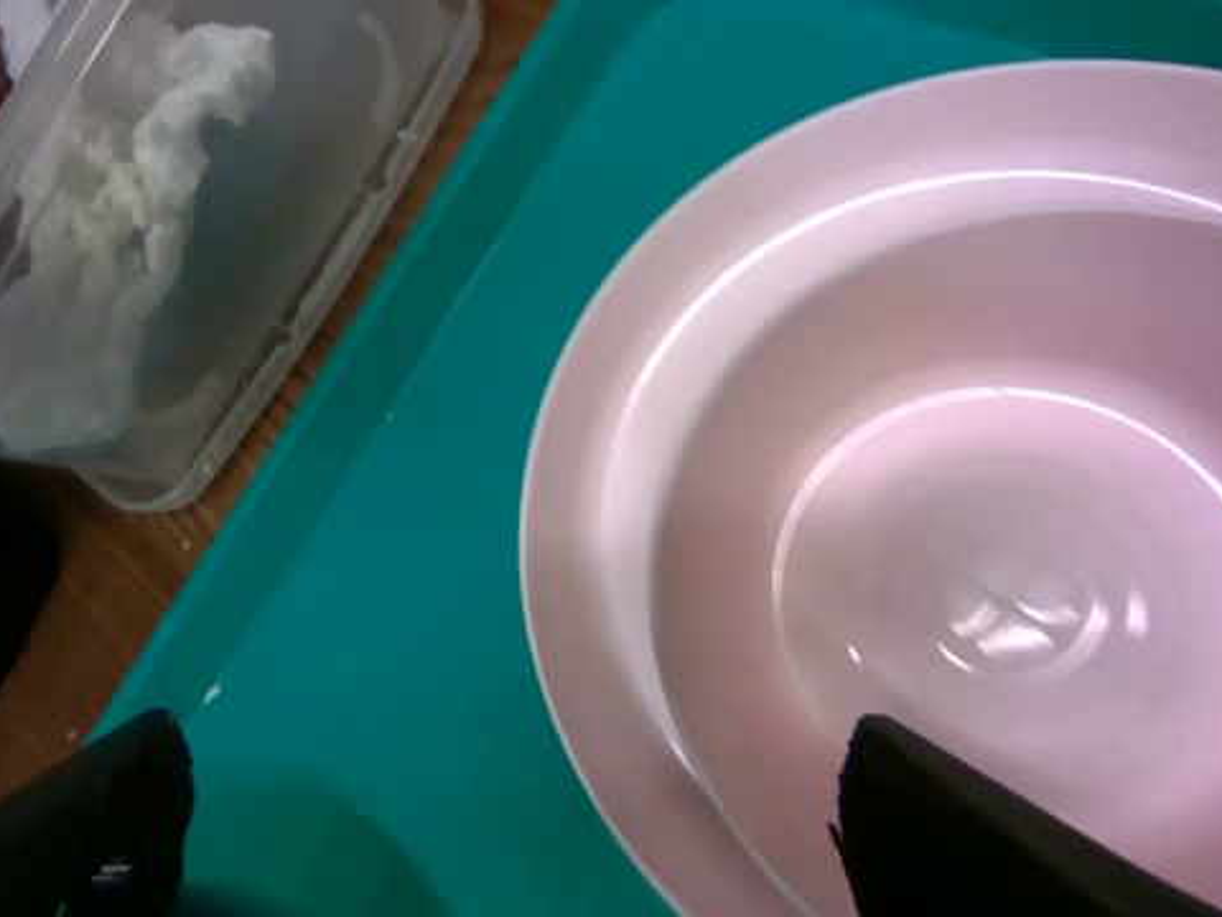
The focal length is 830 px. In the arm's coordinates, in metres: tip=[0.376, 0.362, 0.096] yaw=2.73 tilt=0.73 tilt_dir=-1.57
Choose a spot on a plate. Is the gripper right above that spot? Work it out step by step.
Plate: pixel (940, 360)
Spot straight below the gripper: (656, 707)
Error right in the image ≈ 0.064 m
Error up in the image ≈ 0.073 m
Image right, in the arm's axes = (cos(yaw), sin(yaw)) = (cos(2.73), sin(2.73)) = (-0.916, 0.400)
Image up, in the arm's axes = (-sin(yaw), cos(yaw)) = (-0.400, -0.916)
Move = error right × image right + error up × image up = 0.064 × (-0.916, 0.400) + 0.073 × (-0.400, -0.916) = (-0.088, -0.041) m
New position = tip + move = (0.376, 0.362) + (-0.088, -0.041) = (0.288, 0.321) m
Length of the move = √((-0.088)² + (-0.041)²) = 0.097 m
Lined up (within 0.02 m)? 0.097 ≥ 0.02, so no
